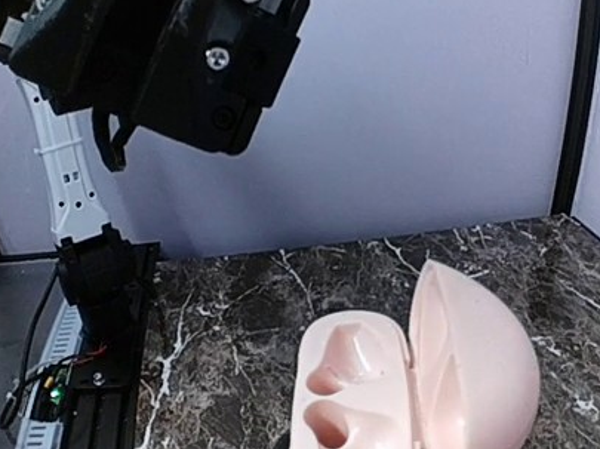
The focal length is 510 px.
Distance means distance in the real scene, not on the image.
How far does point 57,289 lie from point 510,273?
2.142 feet

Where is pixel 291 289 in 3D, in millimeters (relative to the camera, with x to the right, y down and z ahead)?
(-12, 87, 680)

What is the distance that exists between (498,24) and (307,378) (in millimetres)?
763

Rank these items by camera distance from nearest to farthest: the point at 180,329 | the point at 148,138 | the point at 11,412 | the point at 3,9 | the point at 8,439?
the point at 3,9 → the point at 8,439 → the point at 11,412 → the point at 180,329 → the point at 148,138

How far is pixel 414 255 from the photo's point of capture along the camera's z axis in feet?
2.427

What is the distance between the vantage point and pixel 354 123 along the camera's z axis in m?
0.745

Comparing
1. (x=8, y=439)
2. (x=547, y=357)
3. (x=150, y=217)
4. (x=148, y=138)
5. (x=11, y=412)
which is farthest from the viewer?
(x=150, y=217)

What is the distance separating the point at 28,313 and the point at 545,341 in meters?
0.673

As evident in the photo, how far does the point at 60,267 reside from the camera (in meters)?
0.508

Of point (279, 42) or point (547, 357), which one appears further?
point (547, 357)

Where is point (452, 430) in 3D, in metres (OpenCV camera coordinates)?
(0.022, 0.030, 0.068)

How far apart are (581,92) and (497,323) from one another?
853mm

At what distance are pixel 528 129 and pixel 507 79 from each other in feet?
0.344

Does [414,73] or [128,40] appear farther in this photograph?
[414,73]

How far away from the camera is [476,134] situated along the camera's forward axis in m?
0.786

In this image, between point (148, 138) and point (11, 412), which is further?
point (148, 138)

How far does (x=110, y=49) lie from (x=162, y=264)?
24.84 inches

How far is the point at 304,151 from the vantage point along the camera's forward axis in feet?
2.468

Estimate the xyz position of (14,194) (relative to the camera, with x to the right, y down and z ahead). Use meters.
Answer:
(-0.451, -0.041, 0.715)

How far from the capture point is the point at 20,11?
133 millimetres

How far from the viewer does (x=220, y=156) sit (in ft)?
2.414

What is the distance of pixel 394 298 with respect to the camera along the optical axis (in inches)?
25.70

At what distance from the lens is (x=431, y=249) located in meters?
0.753
